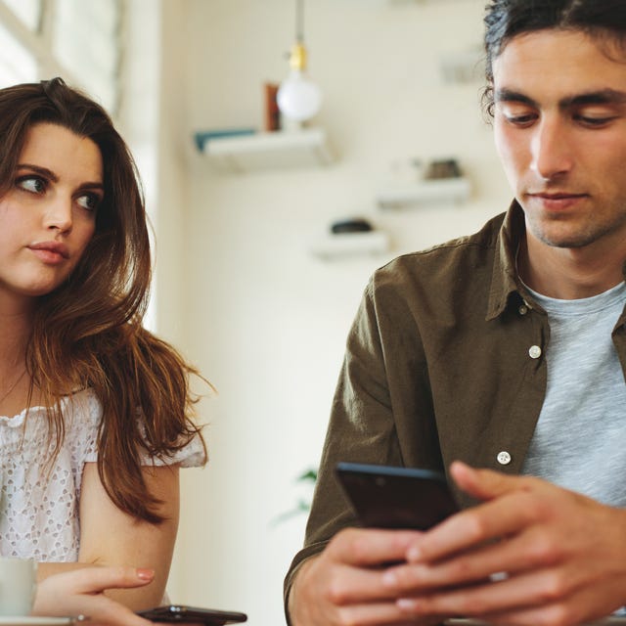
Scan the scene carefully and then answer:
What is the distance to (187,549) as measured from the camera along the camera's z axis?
4.09 meters

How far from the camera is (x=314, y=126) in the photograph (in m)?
4.27

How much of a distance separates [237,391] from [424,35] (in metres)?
1.80

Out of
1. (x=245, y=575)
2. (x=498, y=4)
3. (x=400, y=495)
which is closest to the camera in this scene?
(x=400, y=495)

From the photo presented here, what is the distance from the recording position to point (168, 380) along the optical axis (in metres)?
1.75

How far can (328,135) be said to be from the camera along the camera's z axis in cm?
423

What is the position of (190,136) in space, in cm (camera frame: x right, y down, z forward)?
(-58, -83, 443)

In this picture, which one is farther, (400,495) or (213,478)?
(213,478)

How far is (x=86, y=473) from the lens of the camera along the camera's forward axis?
65.4 inches

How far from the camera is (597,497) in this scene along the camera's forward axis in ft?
4.31

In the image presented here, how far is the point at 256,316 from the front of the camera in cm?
420

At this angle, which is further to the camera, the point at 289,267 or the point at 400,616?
the point at 289,267

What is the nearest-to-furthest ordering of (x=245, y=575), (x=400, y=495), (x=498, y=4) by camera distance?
(x=400, y=495), (x=498, y=4), (x=245, y=575)

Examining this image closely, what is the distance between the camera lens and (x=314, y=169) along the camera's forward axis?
4242 mm

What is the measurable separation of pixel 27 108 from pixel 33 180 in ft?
0.51

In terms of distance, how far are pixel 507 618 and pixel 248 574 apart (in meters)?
3.31

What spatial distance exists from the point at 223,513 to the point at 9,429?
2.52 metres

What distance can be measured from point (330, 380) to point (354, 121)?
1.18 meters

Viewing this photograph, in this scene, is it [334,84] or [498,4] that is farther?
[334,84]

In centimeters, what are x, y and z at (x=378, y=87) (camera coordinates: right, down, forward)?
(29, -102, 423)

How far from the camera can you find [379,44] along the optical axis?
4258mm

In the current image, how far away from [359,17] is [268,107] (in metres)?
0.62

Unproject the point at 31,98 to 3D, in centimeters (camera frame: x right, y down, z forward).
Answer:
(-54, -41, 180)
